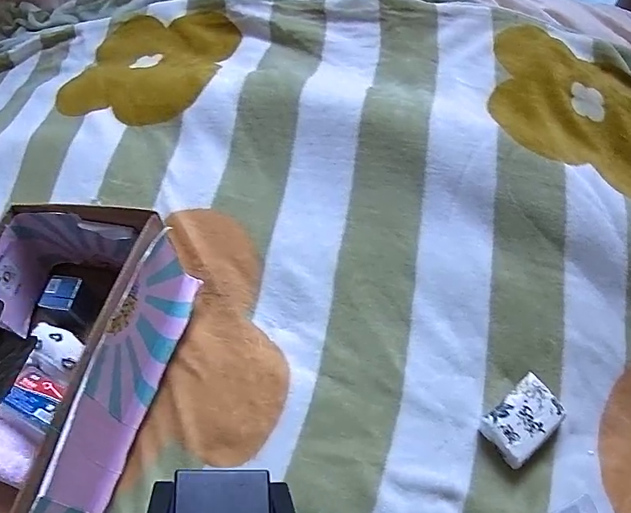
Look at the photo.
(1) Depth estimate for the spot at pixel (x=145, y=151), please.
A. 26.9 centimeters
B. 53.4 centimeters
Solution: B.
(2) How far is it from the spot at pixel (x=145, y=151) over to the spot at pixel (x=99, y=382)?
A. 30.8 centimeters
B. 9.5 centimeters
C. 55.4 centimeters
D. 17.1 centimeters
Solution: A.
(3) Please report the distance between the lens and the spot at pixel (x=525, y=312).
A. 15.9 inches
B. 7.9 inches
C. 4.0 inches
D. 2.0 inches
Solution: A.
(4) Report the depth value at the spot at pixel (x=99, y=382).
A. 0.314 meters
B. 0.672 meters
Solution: A.
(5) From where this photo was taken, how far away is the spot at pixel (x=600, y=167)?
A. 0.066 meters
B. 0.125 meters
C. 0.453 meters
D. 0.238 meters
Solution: C.
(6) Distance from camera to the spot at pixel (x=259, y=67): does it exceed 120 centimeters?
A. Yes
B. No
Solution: B.
